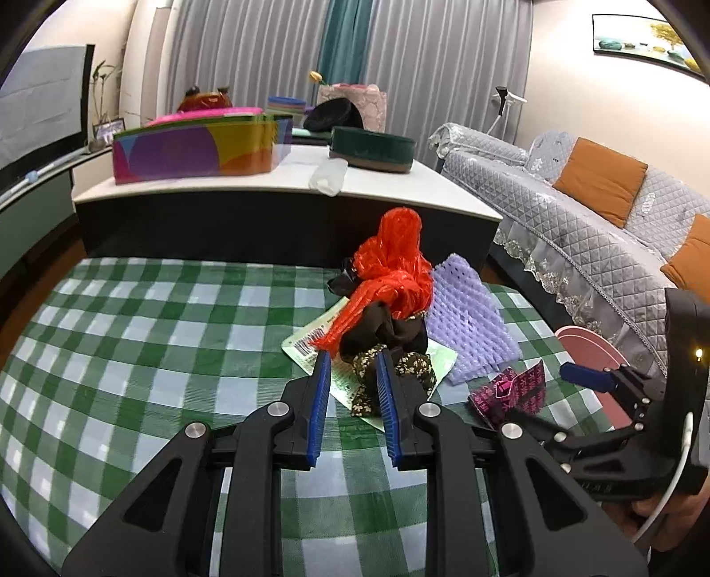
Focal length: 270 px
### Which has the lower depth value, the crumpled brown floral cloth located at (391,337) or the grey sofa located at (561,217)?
The crumpled brown floral cloth is closer to the camera.

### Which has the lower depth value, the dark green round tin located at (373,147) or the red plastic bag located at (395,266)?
The red plastic bag is closer to the camera.

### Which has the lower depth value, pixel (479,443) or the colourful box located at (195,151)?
Pixel (479,443) is closer to the camera.

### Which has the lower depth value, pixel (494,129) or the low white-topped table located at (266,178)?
The low white-topped table located at (266,178) is closer to the camera.

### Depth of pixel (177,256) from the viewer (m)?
Maybe 0.290 m.

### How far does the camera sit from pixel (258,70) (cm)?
Looks like 143.2 cm.

